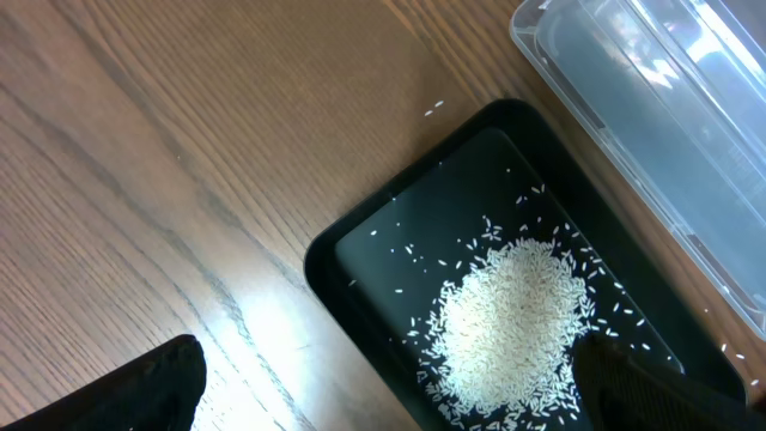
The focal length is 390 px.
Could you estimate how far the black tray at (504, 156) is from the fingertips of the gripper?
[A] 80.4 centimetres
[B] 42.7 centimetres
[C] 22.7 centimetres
[C] 22.7 centimetres
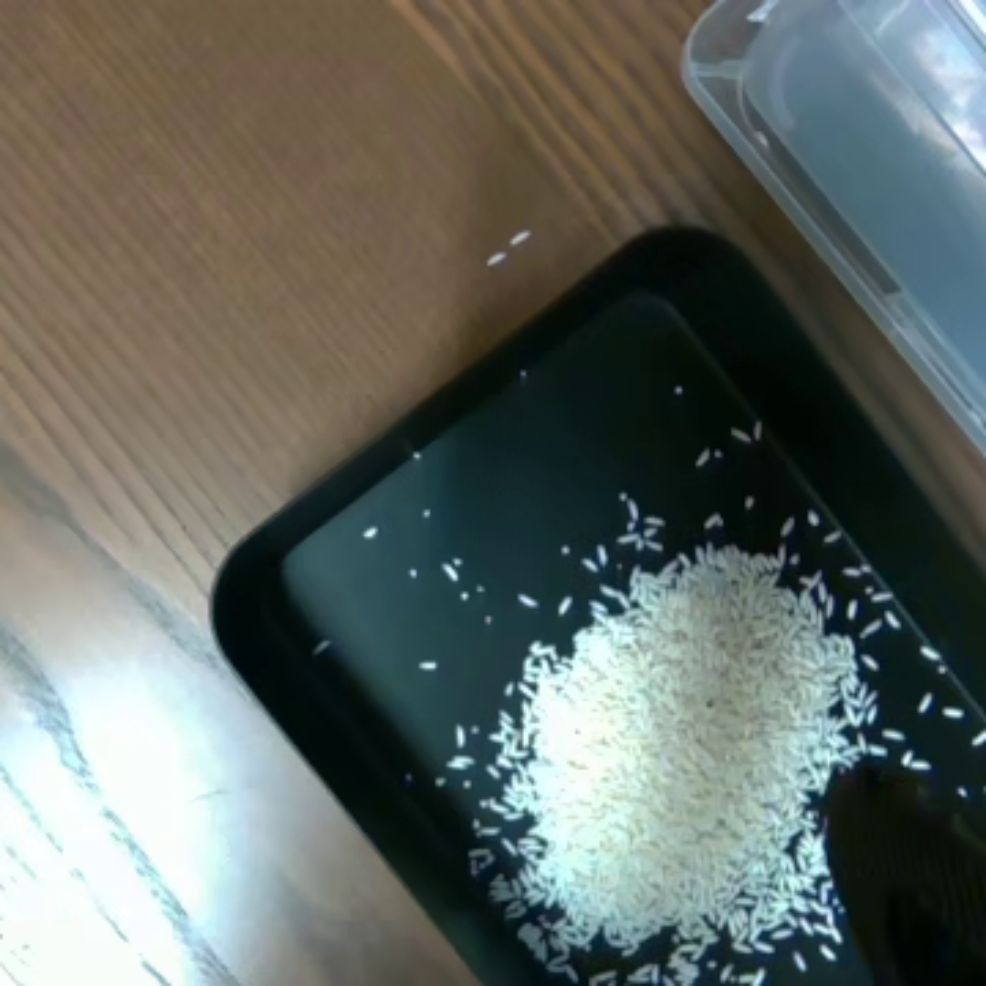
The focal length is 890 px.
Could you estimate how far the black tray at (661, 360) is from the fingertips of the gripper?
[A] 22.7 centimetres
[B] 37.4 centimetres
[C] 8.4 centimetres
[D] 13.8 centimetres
[A] 22.7 centimetres
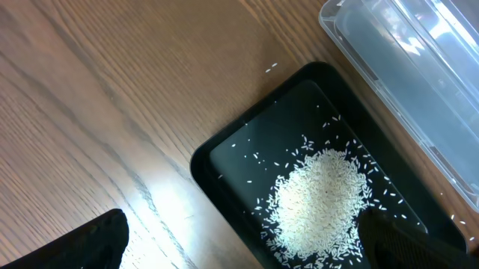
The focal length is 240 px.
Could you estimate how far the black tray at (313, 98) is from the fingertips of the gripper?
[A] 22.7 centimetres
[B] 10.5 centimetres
[A] 22.7 centimetres
